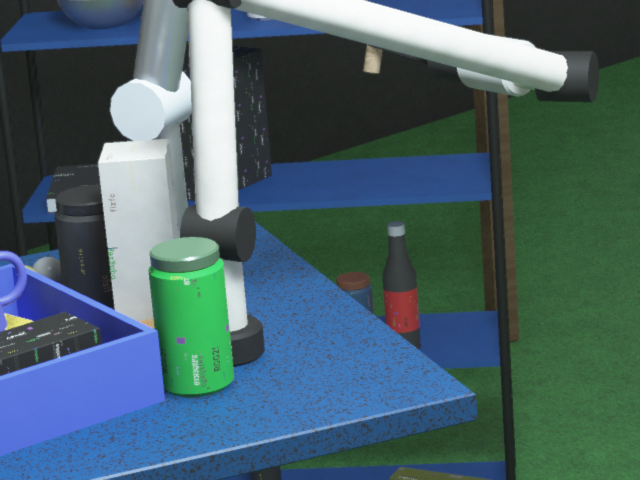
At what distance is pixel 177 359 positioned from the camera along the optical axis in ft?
6.891

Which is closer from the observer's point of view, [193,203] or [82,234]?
[82,234]

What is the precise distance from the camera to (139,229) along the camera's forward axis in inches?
88.88

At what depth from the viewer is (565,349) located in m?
4.526

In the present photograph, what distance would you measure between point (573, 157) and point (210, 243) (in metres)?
3.851

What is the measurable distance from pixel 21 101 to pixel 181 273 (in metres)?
3.350

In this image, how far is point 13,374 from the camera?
200.9 centimetres

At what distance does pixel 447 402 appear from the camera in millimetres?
2064

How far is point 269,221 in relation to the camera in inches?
217.45

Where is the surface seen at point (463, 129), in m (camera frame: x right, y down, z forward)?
(0.423, -0.326, 6.216)

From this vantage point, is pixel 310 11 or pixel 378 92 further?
pixel 378 92

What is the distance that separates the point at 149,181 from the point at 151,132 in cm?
19.2

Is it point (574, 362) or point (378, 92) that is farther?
point (378, 92)

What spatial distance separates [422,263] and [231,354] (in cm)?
300.7

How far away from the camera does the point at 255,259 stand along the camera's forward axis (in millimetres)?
2505

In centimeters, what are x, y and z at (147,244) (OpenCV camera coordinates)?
(-18.5, 0.5, 226.3)

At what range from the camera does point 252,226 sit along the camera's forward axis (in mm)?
2180
